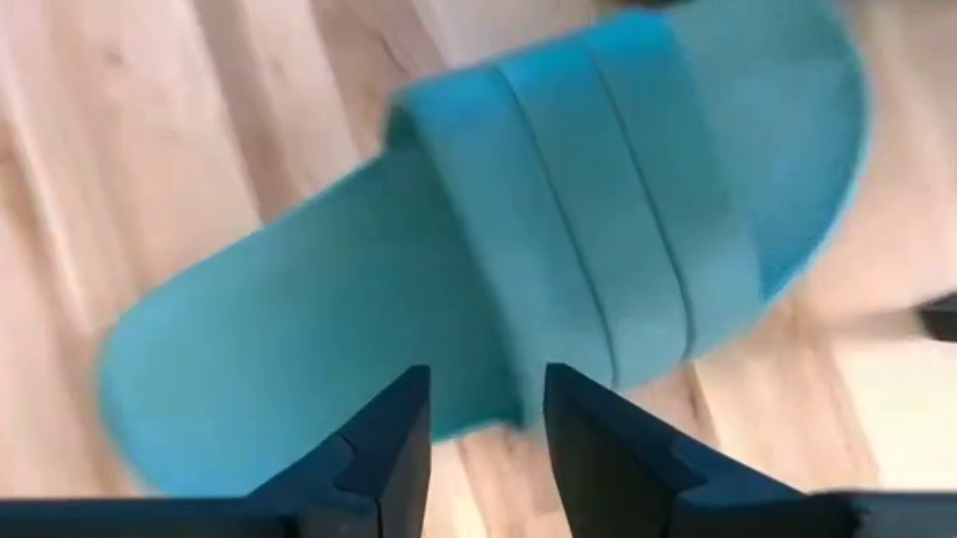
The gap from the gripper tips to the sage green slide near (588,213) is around 6 centimetres.
